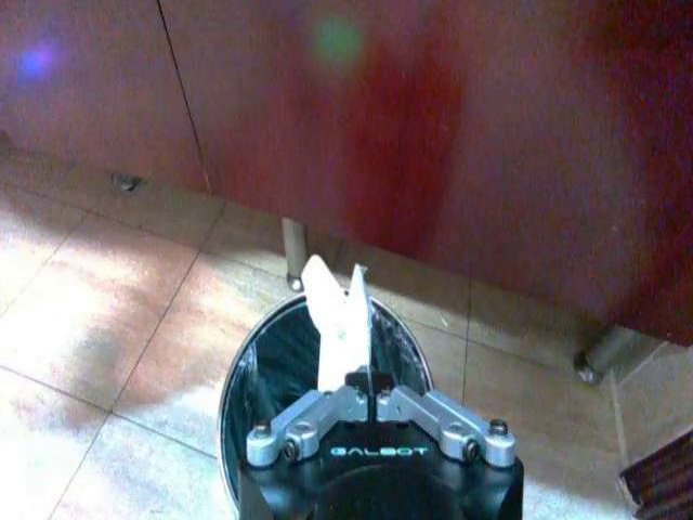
How far away does the point at (591, 479) sit from the point where this was shot?
(A) 30 centimetres
(B) 60 centimetres
(C) 228 centimetres
(D) 116 centimetres
B

Estimate the depth separation of the point at (59, 306) relative to the point at (219, 129).
(A) 23 centimetres
(B) 122 centimetres
(C) 70 centimetres
(D) 40 centimetres
A

What is the distance between the point at (591, 479) and the point at (445, 315), measured point to point?
(A) 15 centimetres
(B) 32 centimetres
(C) 3 centimetres
(D) 7 centimetres
B

Find the depth of the point at (125, 358).
(A) 126 centimetres
(B) 229 centimetres
(C) 39 centimetres
(D) 70 centimetres
D

